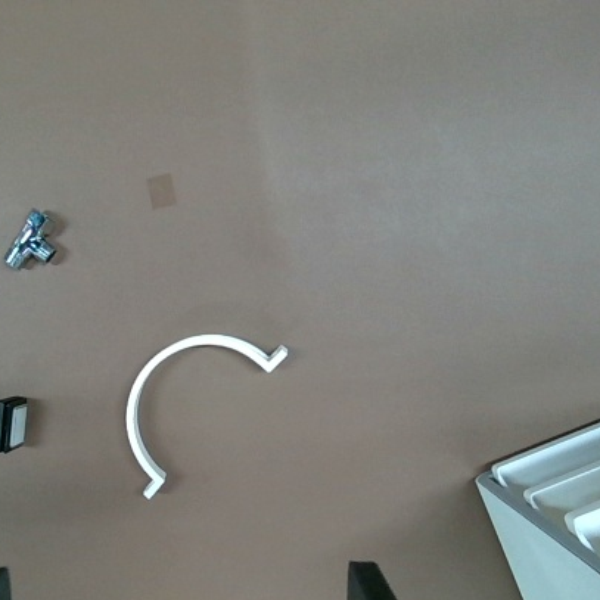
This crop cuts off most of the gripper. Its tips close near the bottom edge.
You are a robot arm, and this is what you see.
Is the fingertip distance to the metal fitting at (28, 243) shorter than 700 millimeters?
yes
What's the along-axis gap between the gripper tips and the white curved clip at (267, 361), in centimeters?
38.3
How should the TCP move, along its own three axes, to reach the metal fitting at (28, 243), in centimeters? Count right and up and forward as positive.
(-16.9, 13.8, 38.5)
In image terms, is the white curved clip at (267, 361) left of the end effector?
no
